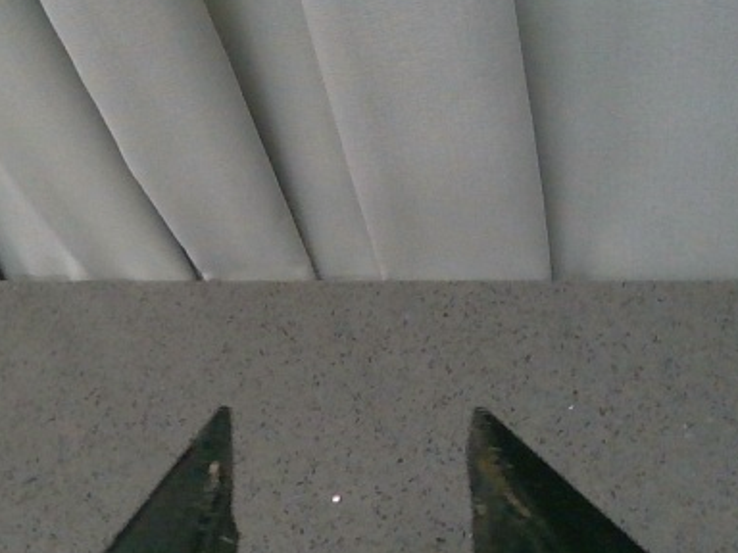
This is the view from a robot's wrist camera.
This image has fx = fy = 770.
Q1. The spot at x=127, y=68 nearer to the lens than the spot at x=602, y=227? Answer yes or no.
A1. Yes.

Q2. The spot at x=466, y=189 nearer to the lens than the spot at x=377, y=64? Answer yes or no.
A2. No.

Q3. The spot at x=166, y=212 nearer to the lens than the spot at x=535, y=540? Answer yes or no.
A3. No.

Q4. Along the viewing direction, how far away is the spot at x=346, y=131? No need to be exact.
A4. Around 0.38 meters.

